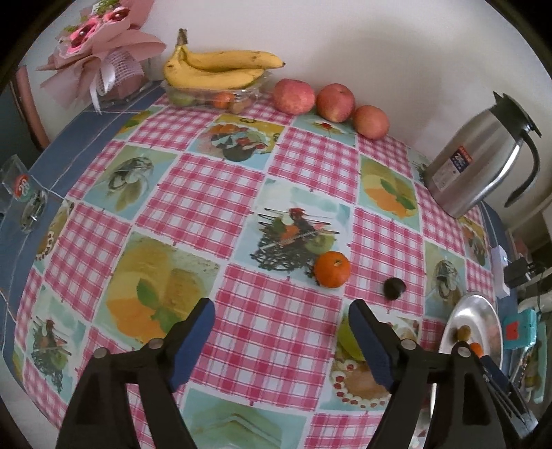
**Question:** Tell me the move, in the camera's own directions (left/right, up/down, forward/back), that brings the green fruit seen at (321, 244) to where the small orange seen at (332, 267) is.
(1) 0.1 in right; 0.9 in up; 1.6 in back
(2) 0.1 in right; 0.9 in down; 1.6 in back
**Answer:** (2)

**Question:** is the small orange seen at (332, 267) more than 3 in across
(1) No
(2) Yes
**Answer:** (1)

